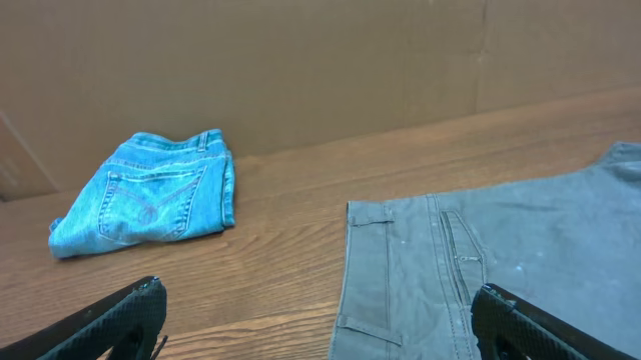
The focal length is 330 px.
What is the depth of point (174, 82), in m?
0.53
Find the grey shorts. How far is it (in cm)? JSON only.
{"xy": [539, 236], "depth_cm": 33.4}
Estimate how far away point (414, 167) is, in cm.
49.4
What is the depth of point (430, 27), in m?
0.55
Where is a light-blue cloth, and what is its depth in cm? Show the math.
Location: (156, 195)
Edge pixels: (76, 200), (233, 174)
Size in pixels = √((233 - 76)² + (200 - 174)²) = 159 px
Actual size ≈ 21.8 cm
Depth = focal length × actual size / size in pixels = 330 × 21.8 / 159 = 45.2 cm
